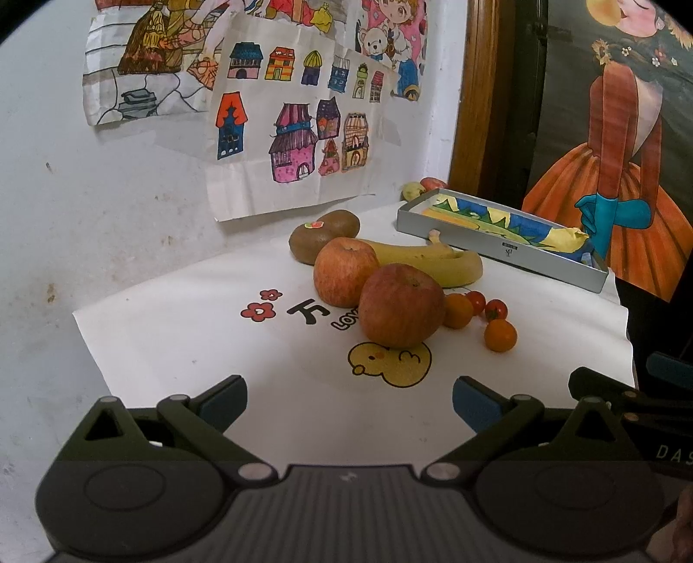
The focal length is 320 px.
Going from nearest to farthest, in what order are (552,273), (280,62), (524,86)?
(280,62) → (552,273) → (524,86)

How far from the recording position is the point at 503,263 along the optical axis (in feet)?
1.451

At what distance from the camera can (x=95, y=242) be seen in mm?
237

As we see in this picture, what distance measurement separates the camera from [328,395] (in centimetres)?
21.2

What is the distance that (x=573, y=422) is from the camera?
65mm

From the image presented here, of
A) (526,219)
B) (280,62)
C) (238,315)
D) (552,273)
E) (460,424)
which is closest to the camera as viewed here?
(460,424)

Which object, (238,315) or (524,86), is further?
(524,86)

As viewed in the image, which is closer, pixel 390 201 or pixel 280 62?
pixel 280 62

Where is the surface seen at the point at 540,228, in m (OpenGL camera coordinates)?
(0.407, 0.155, -0.587)

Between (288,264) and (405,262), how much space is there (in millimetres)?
134

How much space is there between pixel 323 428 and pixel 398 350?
9.8 centimetres

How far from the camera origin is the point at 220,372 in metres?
0.216

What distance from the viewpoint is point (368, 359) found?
9.66 inches

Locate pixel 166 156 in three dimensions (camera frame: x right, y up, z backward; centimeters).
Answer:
(-19.0, 14.9, -26.8)

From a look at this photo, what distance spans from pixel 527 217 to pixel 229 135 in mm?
595

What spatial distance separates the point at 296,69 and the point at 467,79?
48.1 cm

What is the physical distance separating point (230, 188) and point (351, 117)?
245 mm

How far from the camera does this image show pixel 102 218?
23.6cm

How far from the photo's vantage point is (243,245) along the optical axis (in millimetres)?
396

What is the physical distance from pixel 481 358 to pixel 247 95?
37.6 cm

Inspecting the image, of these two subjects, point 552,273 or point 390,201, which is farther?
point 390,201

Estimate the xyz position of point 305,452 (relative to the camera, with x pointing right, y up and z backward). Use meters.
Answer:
(-0.026, -0.088, -0.171)

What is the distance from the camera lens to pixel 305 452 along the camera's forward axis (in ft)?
0.562
